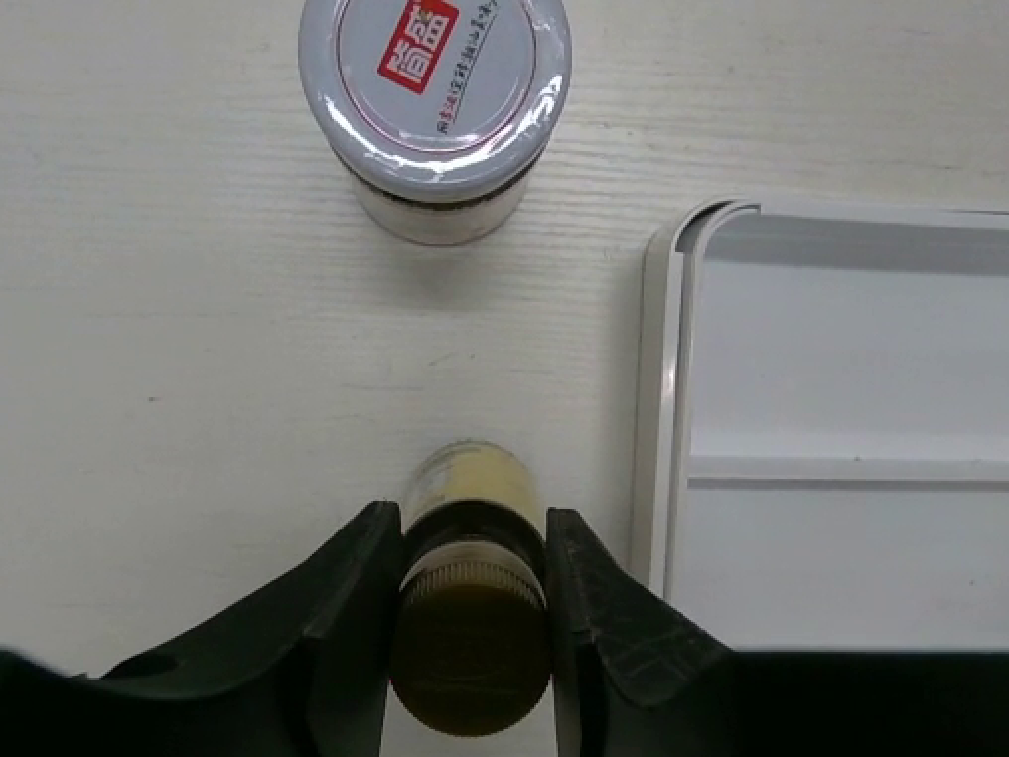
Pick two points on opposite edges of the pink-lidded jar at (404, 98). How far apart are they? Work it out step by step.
Physical size: about 5.7 cm
Edges: (308, 98), (565, 98)
Size in pixels = 565 - 308 = 257 px
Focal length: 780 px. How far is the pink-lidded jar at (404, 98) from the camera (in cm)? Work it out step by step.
Distance = focal length * physical size / size in pixels = 780 * 5.7 / 257 = 17.3 cm
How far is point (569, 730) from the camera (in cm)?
11.4
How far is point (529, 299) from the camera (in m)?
0.274
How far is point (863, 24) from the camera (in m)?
0.270
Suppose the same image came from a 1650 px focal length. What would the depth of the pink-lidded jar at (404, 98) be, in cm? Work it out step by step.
Distance = focal length * physical size / size in pixels = 1650 * 5.7 / 257 = 36.6 cm
